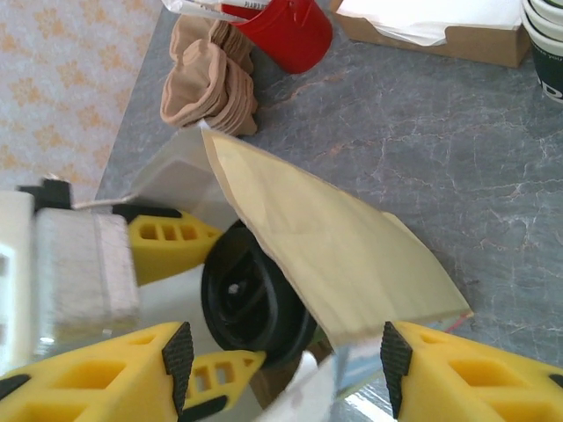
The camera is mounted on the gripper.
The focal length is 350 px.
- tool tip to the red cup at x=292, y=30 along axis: 15.4 inches
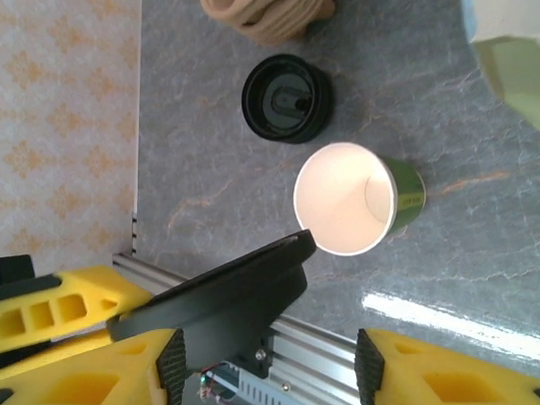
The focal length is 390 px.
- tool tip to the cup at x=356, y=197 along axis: 11.3 inches
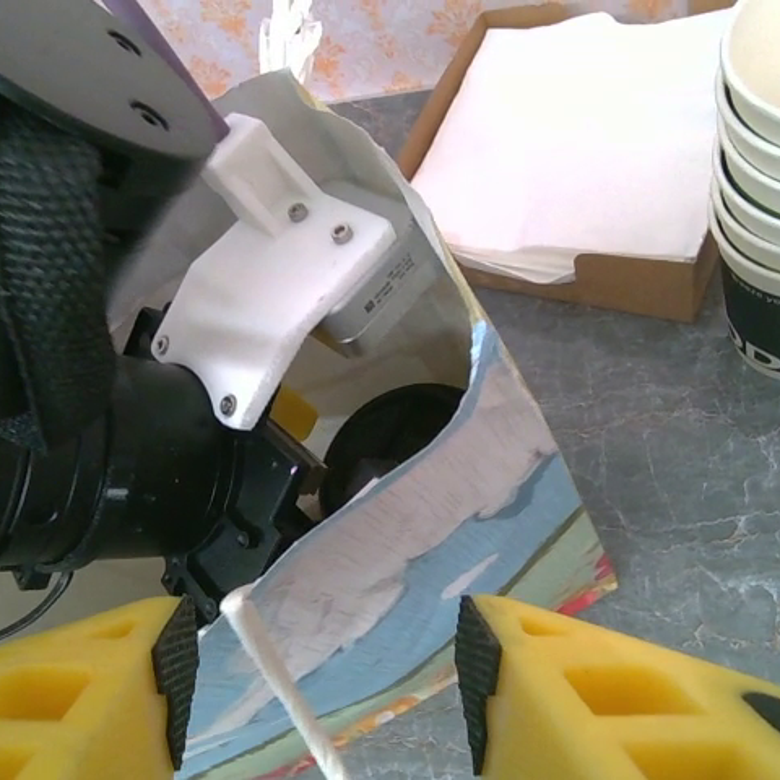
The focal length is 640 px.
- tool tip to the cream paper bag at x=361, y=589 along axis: 1.9 inches
